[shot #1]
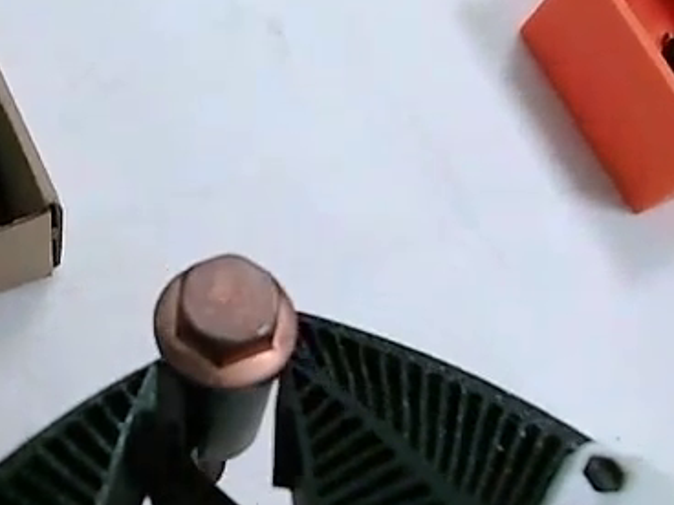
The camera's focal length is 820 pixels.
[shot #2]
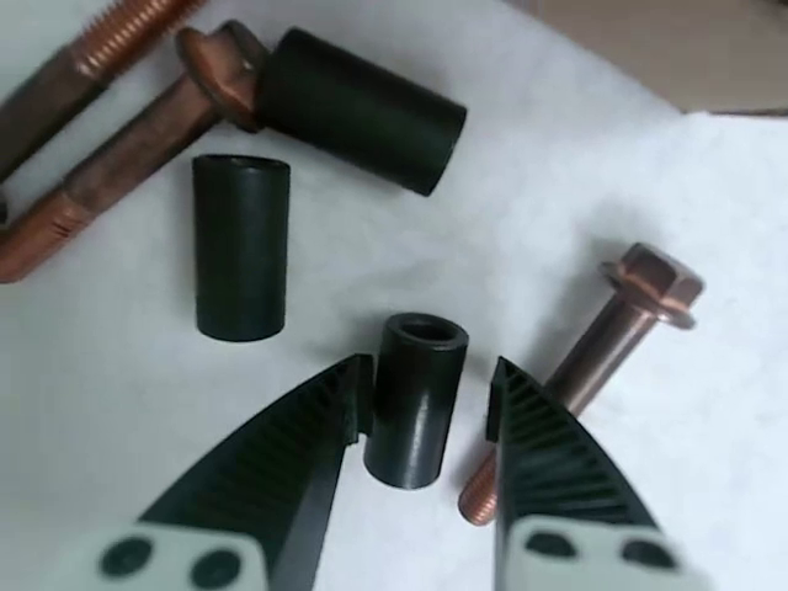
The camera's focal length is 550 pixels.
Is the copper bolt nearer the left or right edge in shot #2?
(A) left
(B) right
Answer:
B
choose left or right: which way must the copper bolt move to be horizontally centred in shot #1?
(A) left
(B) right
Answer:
B
